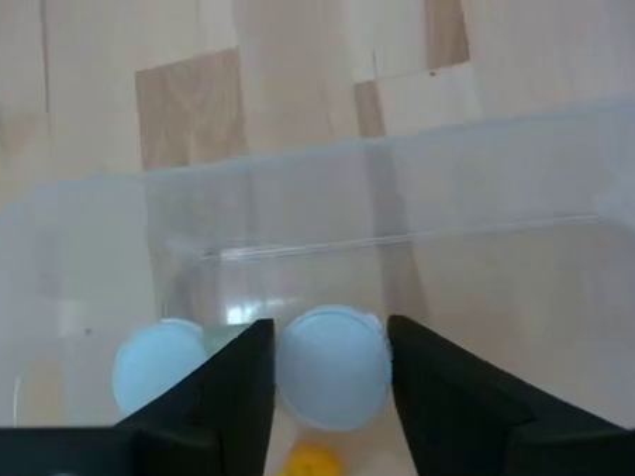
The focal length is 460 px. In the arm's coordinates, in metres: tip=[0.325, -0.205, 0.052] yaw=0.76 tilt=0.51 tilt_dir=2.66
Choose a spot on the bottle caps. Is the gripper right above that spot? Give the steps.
Bottle caps: pixel (334, 368)
Spot straight below the gripper: (329, 337)
Gap right in the image ≈ 0.002 m
Gap up in the image ≈ -0.006 m
Image right, in the arm's axes = (cos(yaw), sin(yaw)) = (cos(0.76), sin(0.76)) = (0.725, 0.689)
Image up, in the arm's axes = (-sin(yaw), cos(yaw)) = (-0.689, 0.725)
Move = gap right × image right + gap up × image up = 0.002 × (0.725, 0.689) + (-0.006) × (-0.689, 0.725) = (0.006, -0.003) m
Target = tip + move = (0.325, -0.205) + (0.006, -0.003) = (0.331, -0.208) m
Distance to move = √(0.006² + (-0.003)²) = 0.007 m
Lined up (within 0.02 m)? 0.007 < 0.02, so yes
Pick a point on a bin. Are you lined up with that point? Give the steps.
Bin: pixel (508, 183)
Spot straight below the gripper: (329, 337)
Gap right in the image ≈ 0.059 m
Gap up in the image ≈ 0.052 m
Image right, in the arm's axes = (cos(yaw), sin(yaw)) = (cos(0.76), sin(0.76)) = (0.725, 0.689)
Image up, in the arm's axes = (-sin(yaw), cos(yaw)) = (-0.689, 0.725)
Move = gap right × image right + gap up × image up = 0.059 × (0.725, 0.689) + 0.052 × (-0.689, 0.725) = (0.007, 0.078) m
Target = tip + move = (0.325, -0.205) + (0.007, 0.078) = (0.332, -0.127) m
Distance to move = √(0.007² + 0.078²) = 0.078 m
Lined up (within 0.02 m)? 0.078 ≥ 0.02, so no
